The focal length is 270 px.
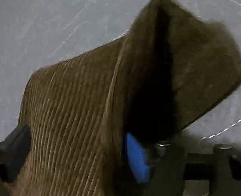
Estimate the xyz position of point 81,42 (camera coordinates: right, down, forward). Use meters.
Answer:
(-0.047, -0.067, 0.324)

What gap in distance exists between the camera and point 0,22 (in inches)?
32.17

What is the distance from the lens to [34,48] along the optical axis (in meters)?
0.45

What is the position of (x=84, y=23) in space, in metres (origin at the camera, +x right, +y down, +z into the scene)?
(-0.045, -0.096, 0.338)

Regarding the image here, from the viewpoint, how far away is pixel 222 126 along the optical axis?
0.14 m

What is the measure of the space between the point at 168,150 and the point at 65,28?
1.055 ft

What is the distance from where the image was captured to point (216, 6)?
184 millimetres

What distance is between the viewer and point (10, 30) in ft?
2.15

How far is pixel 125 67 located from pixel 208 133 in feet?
0.19

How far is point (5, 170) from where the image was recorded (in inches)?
3.41

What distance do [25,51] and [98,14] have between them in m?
0.22

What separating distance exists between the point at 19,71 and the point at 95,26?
0.21 meters

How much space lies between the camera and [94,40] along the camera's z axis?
302mm

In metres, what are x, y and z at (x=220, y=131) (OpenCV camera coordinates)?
(0.053, 0.018, 0.135)

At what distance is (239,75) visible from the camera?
0.456 ft

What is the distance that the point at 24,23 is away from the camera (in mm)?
565

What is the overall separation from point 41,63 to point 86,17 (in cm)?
10.6
